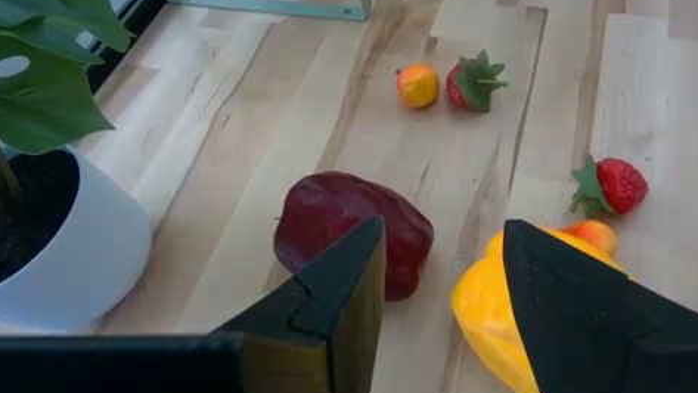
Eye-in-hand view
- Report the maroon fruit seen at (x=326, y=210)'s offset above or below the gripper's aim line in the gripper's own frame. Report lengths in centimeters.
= down: 5.4
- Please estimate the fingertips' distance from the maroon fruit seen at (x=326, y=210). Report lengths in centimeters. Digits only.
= 14.0
